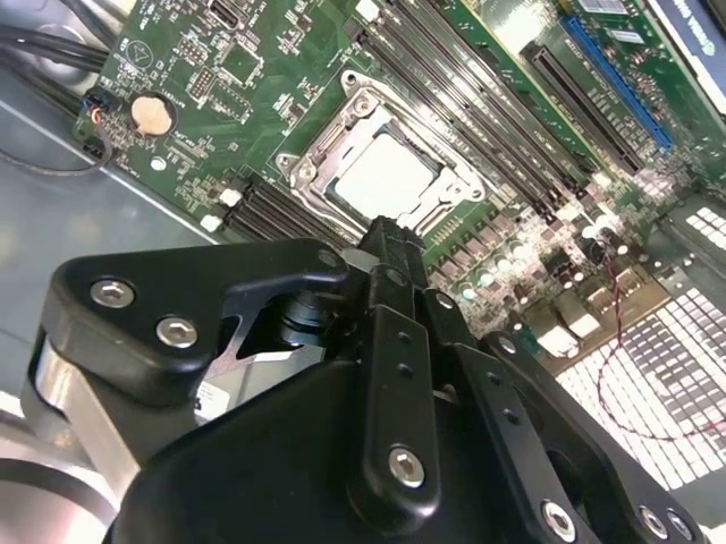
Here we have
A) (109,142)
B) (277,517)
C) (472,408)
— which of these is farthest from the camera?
(109,142)

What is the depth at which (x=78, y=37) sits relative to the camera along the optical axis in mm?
226

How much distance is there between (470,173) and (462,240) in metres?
0.043

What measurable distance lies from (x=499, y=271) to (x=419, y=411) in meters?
0.227

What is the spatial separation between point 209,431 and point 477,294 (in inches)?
9.96

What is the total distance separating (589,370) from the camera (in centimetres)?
27.1

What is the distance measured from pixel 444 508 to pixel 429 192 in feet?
0.658

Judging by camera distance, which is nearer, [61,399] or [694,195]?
[61,399]

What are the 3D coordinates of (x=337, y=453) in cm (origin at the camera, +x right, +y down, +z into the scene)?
(-0.3, 2.8, 6.7)

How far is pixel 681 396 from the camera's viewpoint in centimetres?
22.2

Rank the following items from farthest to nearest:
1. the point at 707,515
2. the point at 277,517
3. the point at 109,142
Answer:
the point at 109,142 → the point at 707,515 → the point at 277,517

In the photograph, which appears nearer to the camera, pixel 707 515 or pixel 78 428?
pixel 78 428

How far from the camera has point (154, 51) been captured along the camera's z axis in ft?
0.707

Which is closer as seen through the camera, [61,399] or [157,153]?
[61,399]

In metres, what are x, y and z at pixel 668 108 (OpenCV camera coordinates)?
(0.133, -0.070, 0.192)

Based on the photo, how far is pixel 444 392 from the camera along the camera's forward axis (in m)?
0.094

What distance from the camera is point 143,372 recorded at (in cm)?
6.5

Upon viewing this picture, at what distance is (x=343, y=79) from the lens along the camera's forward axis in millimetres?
221

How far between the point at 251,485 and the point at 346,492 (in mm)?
13

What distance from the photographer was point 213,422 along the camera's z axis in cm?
6.5

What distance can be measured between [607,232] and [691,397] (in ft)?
0.329

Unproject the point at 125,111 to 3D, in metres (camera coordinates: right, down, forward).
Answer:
(-0.122, -0.082, 0.231)

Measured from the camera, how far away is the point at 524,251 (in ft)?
0.885
